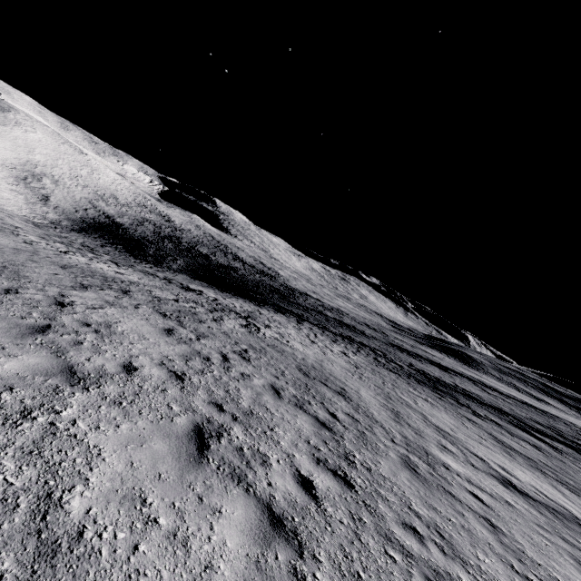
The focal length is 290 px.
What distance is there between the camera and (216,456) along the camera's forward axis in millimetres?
4523

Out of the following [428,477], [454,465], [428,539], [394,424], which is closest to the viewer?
[428,539]

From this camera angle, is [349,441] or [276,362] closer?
[349,441]

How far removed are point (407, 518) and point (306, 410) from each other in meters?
3.50

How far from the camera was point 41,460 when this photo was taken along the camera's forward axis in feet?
10.3

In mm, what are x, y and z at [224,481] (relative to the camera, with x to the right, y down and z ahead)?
(-921, 2675, 4066)

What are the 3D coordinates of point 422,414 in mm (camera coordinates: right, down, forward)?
(6803, 6382, 14961)

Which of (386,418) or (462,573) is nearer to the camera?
(462,573)

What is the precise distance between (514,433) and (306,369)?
1667 cm

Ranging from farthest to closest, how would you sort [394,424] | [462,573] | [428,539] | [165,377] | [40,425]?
[394,424] → [165,377] → [428,539] → [462,573] → [40,425]

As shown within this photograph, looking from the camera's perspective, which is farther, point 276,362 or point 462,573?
point 276,362

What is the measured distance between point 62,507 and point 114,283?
516 inches

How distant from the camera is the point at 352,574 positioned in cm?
352

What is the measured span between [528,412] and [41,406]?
39682mm

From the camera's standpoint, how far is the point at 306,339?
961 inches

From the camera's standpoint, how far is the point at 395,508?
17.5 feet

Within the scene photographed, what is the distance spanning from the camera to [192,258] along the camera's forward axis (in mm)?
74062

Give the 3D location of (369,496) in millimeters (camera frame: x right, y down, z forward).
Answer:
(1446, 3785, 5348)

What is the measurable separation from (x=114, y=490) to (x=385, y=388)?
1651 centimetres

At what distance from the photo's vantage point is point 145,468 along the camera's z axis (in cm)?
366

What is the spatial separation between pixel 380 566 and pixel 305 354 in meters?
13.3

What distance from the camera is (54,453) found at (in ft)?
10.8

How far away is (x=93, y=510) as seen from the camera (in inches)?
113
